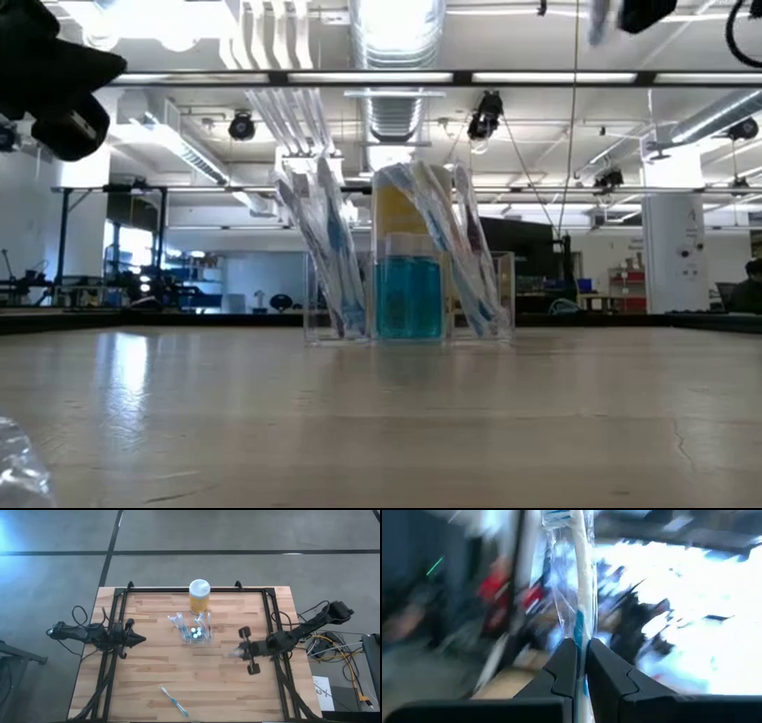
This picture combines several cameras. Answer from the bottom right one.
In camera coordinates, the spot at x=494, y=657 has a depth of 0.668m.
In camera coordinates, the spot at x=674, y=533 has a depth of 3.664m.
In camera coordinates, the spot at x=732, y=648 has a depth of 3.638m.
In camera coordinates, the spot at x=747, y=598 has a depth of 3.620m.
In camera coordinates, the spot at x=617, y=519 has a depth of 3.699m.
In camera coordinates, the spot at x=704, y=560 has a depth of 3.666m.
